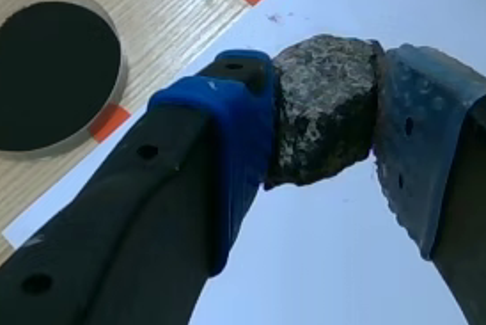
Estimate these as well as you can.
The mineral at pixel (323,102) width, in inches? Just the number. 0.8
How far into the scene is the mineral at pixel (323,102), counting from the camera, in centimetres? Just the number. 13.7
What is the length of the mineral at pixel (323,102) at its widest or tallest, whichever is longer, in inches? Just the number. 1.2
